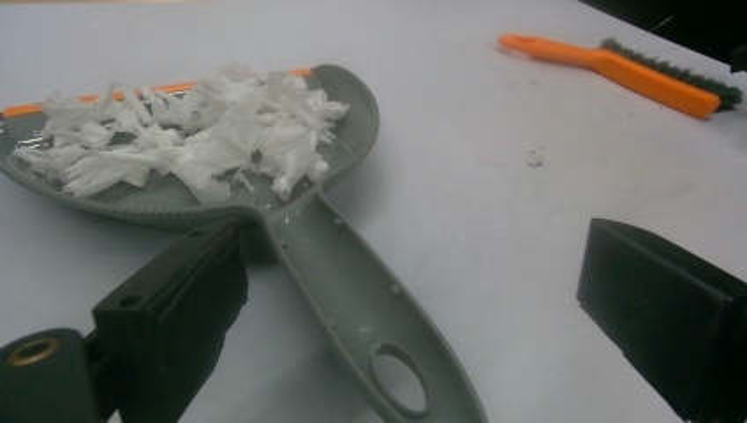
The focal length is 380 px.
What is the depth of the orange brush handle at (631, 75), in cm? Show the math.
Real span ≈ 18.3 cm
Edge pixels: (521, 35), (716, 107)
Apparent span = √((716 − 521)² + (107 − 35)²) = 208 px
Depth = focal length × real span / apparent span = 380 × 18.3 / 208 = 33.4 cm
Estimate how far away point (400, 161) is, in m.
0.23
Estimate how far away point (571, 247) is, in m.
0.20
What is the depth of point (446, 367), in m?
0.14
